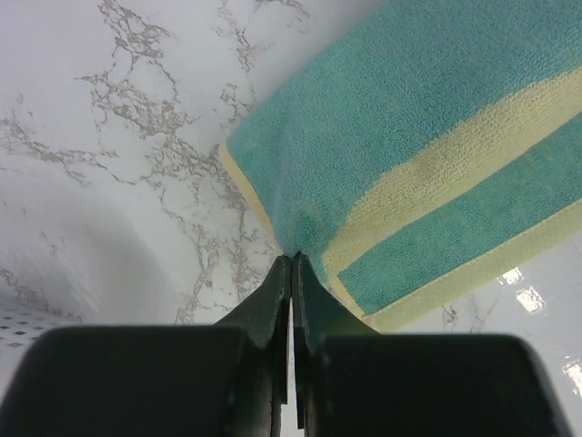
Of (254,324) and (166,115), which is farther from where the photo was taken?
(166,115)

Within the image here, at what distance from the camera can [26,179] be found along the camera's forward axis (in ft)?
0.792

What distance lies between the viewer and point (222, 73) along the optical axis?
0.216 meters

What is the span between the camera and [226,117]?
219 mm

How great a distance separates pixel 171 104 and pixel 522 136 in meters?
0.191

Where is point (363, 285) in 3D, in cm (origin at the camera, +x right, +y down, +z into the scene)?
(4.0, 3.9, 21.4)

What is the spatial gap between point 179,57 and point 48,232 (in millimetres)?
150

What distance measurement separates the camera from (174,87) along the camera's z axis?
221 mm

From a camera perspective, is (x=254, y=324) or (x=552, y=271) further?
(x=552, y=271)

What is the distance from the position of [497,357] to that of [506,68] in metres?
0.133

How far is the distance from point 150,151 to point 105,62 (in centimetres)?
6.2

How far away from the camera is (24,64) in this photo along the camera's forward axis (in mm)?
230

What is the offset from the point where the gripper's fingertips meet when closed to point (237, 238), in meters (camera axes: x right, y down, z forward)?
(-0.036, -0.006, 0.080)

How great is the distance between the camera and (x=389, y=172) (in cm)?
13.9

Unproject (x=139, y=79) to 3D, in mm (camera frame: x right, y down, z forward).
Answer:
(-99, -88, 222)

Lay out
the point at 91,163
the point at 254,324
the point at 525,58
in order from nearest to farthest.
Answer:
1. the point at 254,324
2. the point at 525,58
3. the point at 91,163

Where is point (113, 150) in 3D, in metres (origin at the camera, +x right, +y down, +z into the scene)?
(-0.119, -0.045, 0.231)

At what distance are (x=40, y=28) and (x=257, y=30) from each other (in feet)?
0.465

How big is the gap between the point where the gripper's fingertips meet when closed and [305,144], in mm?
50

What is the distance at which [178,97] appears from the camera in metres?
0.221

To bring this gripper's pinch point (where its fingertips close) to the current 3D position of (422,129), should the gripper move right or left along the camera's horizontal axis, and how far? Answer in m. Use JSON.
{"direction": "right", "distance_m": 0.051}

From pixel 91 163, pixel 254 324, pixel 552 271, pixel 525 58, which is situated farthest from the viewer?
pixel 91 163

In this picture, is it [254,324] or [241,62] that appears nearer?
[254,324]

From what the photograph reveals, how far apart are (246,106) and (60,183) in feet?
0.454

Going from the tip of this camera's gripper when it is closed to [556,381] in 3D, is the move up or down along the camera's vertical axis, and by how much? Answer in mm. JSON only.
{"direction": "down", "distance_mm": 82}

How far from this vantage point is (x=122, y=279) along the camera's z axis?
0.797 ft

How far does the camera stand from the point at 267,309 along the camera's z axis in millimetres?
89
